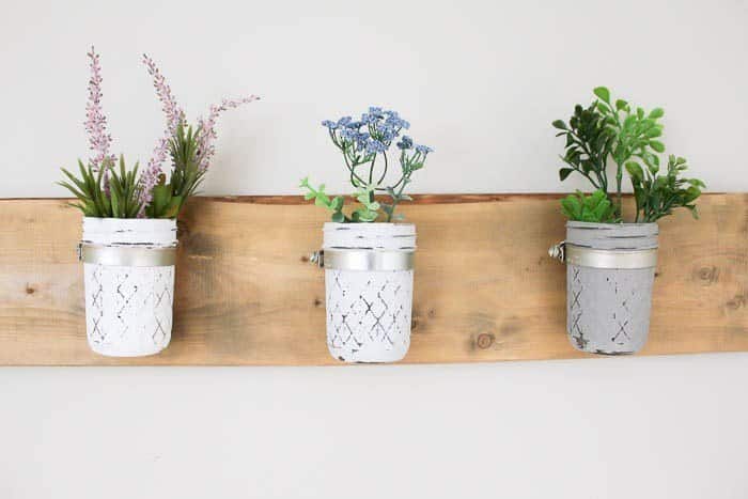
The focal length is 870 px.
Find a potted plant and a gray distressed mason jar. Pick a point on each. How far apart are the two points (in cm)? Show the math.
Potted plant: at (136, 221), depth ≈ 59.9 cm
Gray distressed mason jar: at (608, 284), depth ≈ 62.0 cm
Gap in the image plane ≈ 33.4 cm
Depth gap = 62.0 − 59.9 = 2.1 cm
Straight-line distance = √(gap in the image plane² + depth gap²) = √(33.4² + 2.1²) = 33.5 cm
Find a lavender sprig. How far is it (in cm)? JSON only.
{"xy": [169, 130], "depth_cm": 63.5}
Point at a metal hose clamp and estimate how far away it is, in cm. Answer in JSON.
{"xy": [604, 256], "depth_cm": 62.0}
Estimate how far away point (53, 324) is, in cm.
66.2
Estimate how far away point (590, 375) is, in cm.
70.6
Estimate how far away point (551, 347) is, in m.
0.684
